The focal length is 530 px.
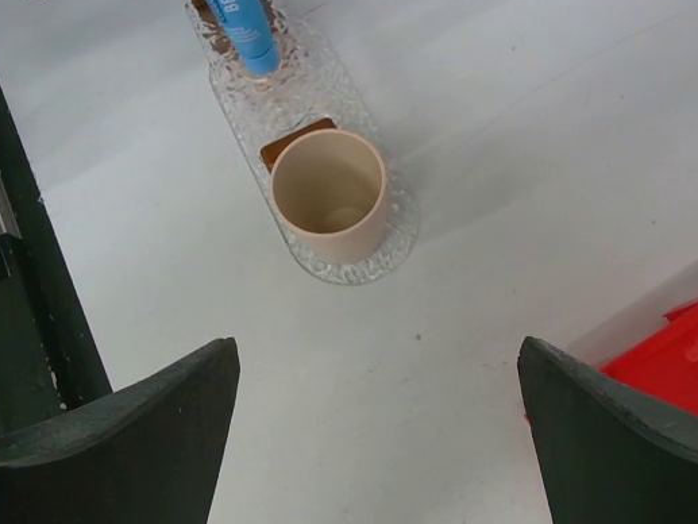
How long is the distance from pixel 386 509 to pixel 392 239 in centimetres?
21.6

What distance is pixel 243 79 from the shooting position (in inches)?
20.03

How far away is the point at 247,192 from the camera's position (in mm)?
483

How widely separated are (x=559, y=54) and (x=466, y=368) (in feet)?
0.98

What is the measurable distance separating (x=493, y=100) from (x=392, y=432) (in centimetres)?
30.4

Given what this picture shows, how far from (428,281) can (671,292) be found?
19.6cm

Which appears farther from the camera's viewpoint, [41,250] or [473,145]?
[41,250]

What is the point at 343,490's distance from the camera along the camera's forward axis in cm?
40.0

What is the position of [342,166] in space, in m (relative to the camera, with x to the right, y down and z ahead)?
(-0.004, -0.070, 0.397)

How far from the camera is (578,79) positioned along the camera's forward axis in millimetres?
472

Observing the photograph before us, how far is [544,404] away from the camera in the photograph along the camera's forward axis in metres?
0.12

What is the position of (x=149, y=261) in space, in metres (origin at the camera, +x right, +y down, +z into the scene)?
(-0.176, 0.000, 0.478)

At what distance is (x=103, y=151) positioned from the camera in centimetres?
51.7

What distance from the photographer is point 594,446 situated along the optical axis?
0.09 meters

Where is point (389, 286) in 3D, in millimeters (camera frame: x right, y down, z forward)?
(34, 21, 441)

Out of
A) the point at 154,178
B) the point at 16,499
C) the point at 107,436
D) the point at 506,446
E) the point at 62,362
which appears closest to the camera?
the point at 16,499

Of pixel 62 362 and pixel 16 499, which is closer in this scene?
pixel 16 499

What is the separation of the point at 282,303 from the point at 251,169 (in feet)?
0.42

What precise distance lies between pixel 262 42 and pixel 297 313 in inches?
8.34

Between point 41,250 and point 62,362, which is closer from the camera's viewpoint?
point 62,362

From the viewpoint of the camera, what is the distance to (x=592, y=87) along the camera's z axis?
0.47 metres

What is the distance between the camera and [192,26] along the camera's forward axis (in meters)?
0.55

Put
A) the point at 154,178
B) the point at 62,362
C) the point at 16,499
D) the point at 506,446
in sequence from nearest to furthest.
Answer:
the point at 16,499
the point at 506,446
the point at 62,362
the point at 154,178
